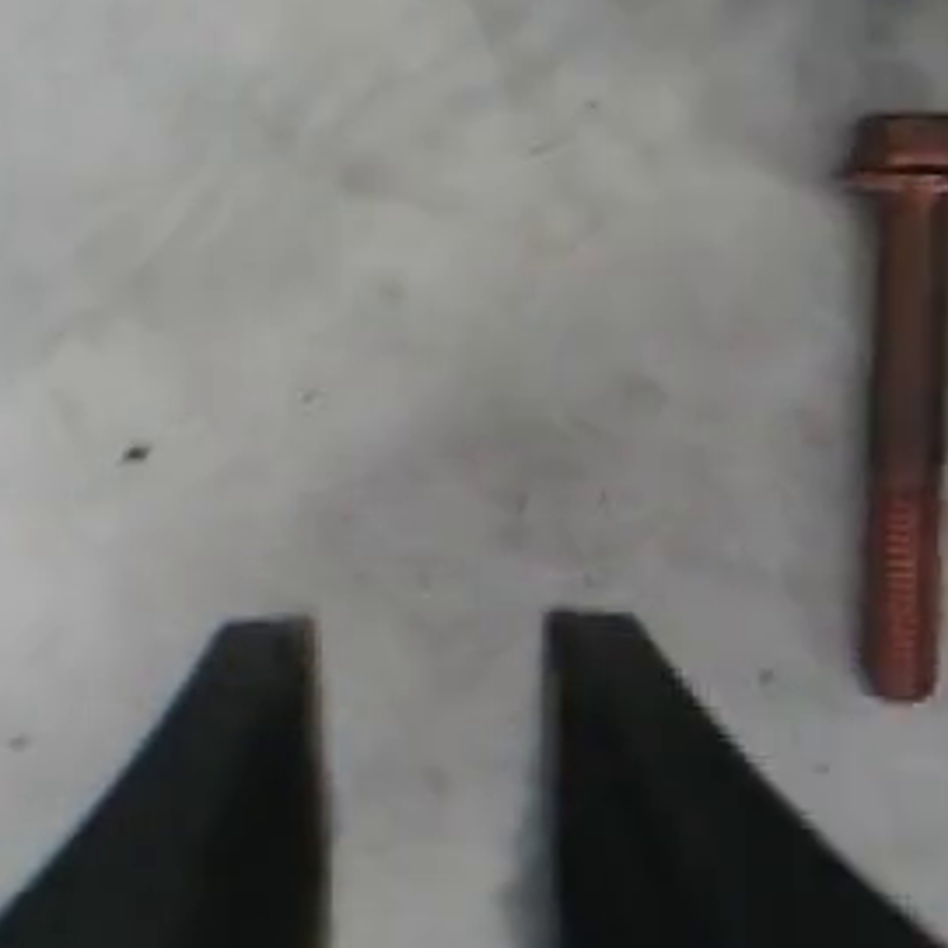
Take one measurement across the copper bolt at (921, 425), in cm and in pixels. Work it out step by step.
Real size ~ 7.9 cm
Endpoints: (921, 113), (921, 701)
Size in pixels = 701 - 113 = 588 px
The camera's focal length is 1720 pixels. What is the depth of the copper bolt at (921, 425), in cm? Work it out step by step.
Distance from the camera = focal length * real size / size in pixels = 1720 * 7.9 / 588 = 23.1 cm
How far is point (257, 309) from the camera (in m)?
0.216
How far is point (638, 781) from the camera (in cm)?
9.0
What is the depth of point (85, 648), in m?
0.210
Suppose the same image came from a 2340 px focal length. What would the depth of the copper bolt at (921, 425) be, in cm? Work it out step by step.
Distance from the camera = focal length * real size / size in pixels = 2340 * 7.9 / 588 = 31.4 cm
